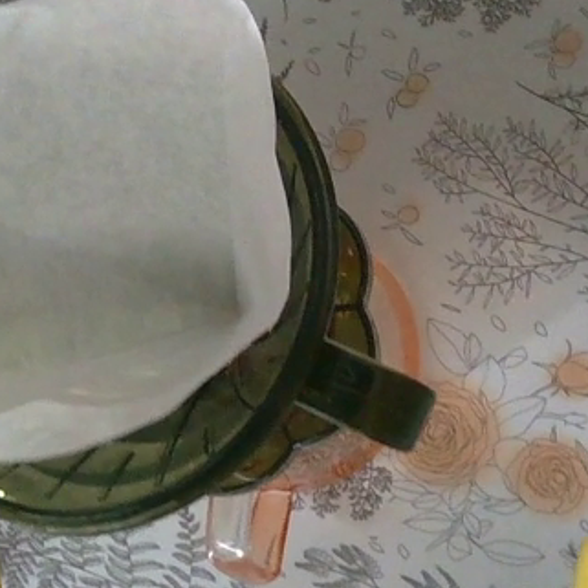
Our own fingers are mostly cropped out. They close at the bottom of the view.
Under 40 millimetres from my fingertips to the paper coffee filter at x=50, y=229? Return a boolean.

false

